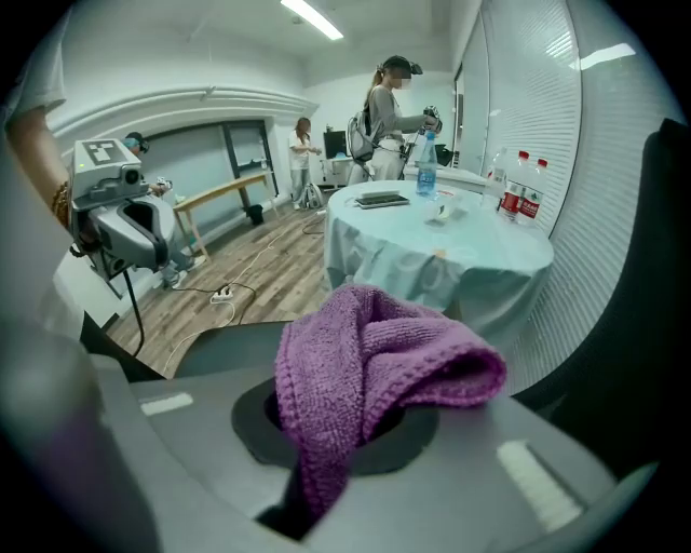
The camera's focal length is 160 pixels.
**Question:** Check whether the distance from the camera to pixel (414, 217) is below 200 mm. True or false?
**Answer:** false

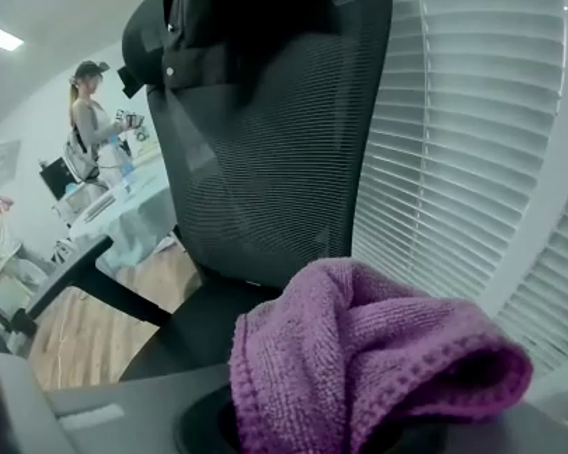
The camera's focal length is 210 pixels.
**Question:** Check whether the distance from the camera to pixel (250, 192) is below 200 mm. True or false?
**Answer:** false

